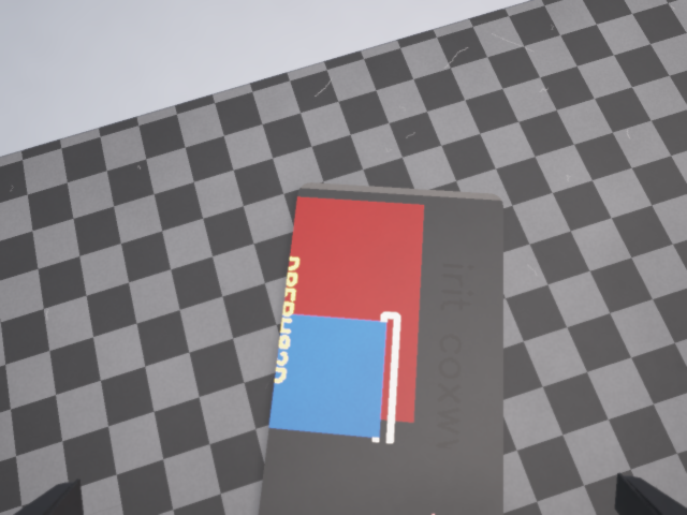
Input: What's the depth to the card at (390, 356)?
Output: 5 inches.
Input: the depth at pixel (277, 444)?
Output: 5 inches.
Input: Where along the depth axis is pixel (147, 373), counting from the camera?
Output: 5 inches.
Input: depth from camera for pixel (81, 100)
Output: 42 inches.
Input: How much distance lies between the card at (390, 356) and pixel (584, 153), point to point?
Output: 3 inches.
